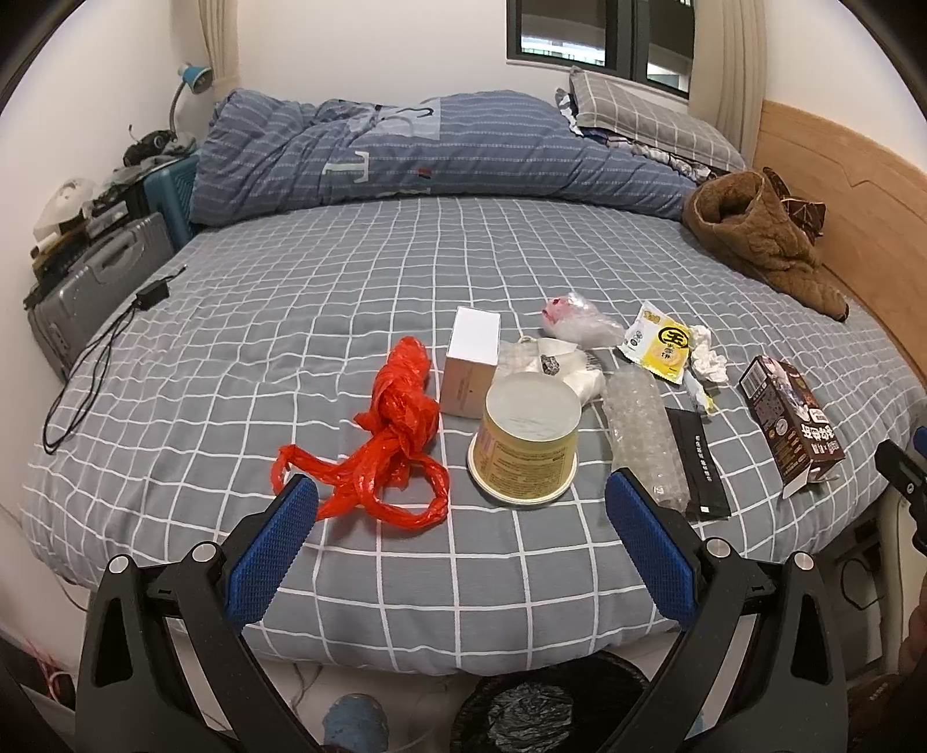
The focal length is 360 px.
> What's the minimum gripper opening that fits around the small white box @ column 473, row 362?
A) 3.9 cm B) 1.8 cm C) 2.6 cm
A
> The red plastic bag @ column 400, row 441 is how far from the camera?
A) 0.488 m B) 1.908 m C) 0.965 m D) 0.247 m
D
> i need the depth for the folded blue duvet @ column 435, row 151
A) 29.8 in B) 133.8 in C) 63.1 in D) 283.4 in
A
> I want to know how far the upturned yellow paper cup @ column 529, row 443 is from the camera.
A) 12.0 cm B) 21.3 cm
B
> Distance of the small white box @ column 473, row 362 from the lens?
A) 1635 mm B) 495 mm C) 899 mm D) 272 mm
D
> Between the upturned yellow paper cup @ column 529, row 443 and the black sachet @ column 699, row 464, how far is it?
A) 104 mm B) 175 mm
B
